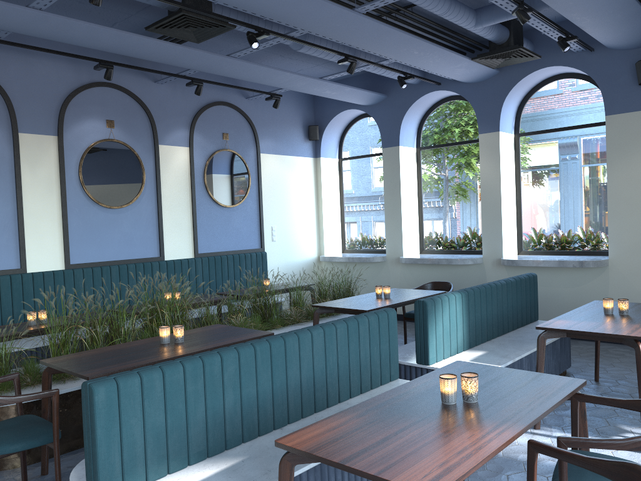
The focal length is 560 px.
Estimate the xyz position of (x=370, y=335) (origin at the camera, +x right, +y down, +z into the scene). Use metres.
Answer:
(0.33, 0.63, 3.67)

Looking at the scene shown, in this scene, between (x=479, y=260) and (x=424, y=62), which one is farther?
(x=479, y=260)

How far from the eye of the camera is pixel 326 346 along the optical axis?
11.0 ft

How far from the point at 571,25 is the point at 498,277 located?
10.7ft

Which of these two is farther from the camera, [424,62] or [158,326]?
[424,62]

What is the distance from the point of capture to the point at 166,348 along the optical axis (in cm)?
381

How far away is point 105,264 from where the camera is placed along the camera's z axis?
674cm

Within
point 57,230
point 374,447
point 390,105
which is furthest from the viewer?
point 390,105

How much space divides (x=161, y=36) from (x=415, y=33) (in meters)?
3.08

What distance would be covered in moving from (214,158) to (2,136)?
277 cm

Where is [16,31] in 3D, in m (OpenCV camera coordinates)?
(-2.71, -1.86, 4.96)

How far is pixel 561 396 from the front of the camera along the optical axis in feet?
8.18

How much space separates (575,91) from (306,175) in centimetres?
427

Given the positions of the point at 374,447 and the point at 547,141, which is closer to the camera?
the point at 374,447

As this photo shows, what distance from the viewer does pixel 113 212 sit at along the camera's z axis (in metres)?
6.85

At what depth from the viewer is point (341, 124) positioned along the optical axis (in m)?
9.58

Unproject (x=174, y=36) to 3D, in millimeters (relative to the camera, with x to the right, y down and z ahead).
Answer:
(-1427, -1997, 5441)

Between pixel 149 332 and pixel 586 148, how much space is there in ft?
18.9

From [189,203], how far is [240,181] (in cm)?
97

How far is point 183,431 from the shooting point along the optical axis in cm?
259

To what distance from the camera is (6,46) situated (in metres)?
5.96

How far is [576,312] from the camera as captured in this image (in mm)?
4521

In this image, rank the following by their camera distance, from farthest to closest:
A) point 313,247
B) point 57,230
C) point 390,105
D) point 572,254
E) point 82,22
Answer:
1. point 313,247
2. point 390,105
3. point 572,254
4. point 57,230
5. point 82,22
